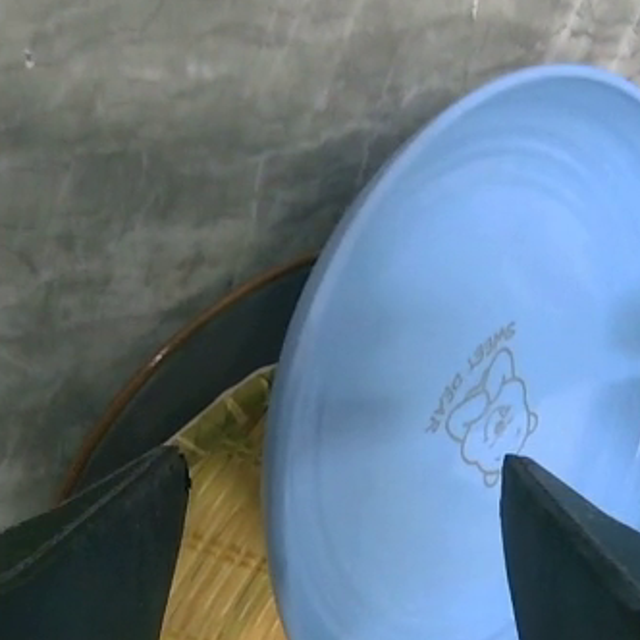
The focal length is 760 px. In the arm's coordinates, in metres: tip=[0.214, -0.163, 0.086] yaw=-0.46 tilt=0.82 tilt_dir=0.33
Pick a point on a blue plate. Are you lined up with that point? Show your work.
Blue plate: pixel (515, 295)
Spot straight below the gripper: (238, 401)
Error right in the image ≈ 0.092 m
Error up in the image ≈ 0.015 m
Image right, in the arm's axes = (cos(yaw), sin(yaw)) = (cos(-0.46), sin(-0.46)) = (0.896, -0.444)
Image up, in the arm's axes = (-sin(yaw), cos(yaw)) = (0.444, 0.896)
Move = error right × image right + error up × image up = 0.092 × (0.896, -0.444) + 0.015 × (0.444, 0.896) = (0.089, -0.027) m
Target = tip + move = (0.214, -0.163) + (0.089, -0.027) = (0.303, -0.190) m
Length of the move = √(0.089² + (-0.027)²) = 0.093 m
Lined up (within 0.02 m)? 0.093 ≥ 0.02, so no
